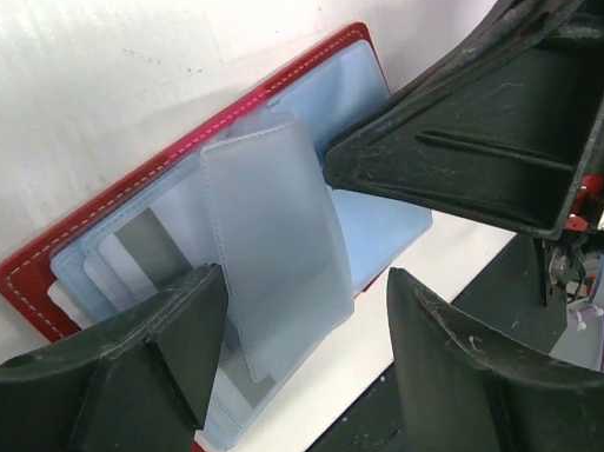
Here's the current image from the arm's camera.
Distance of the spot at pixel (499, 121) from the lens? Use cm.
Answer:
Roughly 14.7 cm from the viewpoint.
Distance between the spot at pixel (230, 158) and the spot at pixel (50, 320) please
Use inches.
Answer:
It comes to 2.7 in.
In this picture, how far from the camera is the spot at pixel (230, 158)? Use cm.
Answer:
The depth is 14.4 cm.
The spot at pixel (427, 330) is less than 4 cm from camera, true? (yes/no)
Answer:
No.
